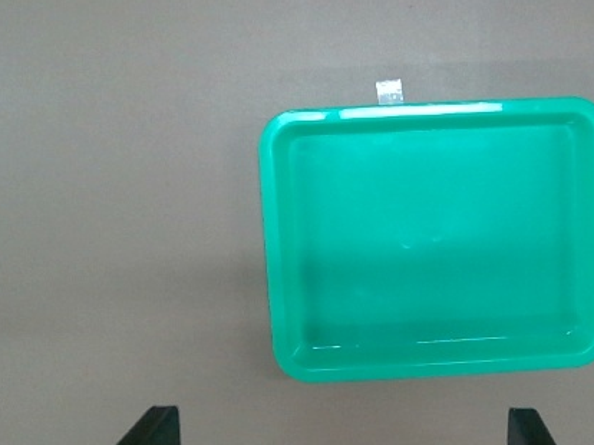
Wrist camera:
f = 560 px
hand lateral shift for the small white tag at [386, 91]	1.6 centimeters right
Tool tip up/down in camera frame to the small white tag at [386, 91]	up
the small white tag at [386, 91] forward separation from the gripper tips along the approach axis	39.1 centimeters
